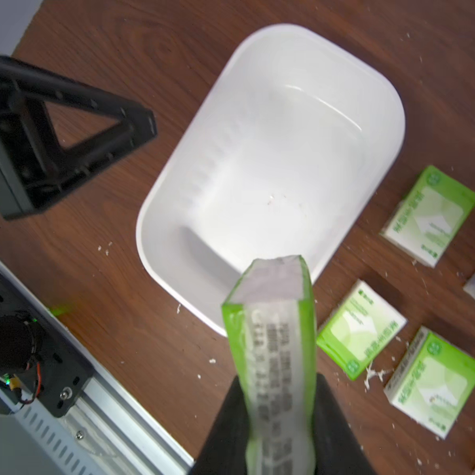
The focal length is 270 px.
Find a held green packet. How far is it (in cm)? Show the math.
Pixel: (266, 328)
Edges: (236, 369), (315, 363)
Span in the image = sqrt((315 - 236)**2 + (369 - 363)**2) = 79 px
Real span ~ 2.2 cm
Depth = focal length * real span / span in the image = 270 * 2.2 / 79 = 7.5 cm
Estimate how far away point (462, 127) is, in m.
0.27
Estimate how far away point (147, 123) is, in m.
0.17
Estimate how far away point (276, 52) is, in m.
0.25
